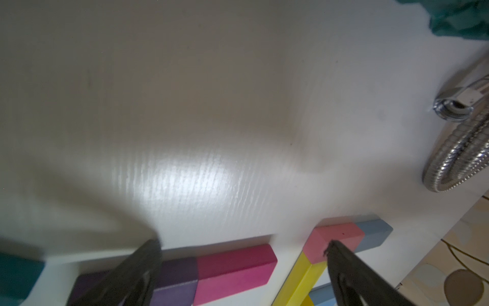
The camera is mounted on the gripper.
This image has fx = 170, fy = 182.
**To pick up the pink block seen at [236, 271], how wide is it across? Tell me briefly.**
3.0 cm or so.

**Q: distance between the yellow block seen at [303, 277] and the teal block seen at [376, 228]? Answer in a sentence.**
They're about 9.6 cm apart.

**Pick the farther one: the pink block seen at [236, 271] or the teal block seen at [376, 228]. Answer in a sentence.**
My answer is the teal block.

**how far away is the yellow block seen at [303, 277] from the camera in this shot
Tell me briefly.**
Roughly 16.4 cm from the viewpoint.

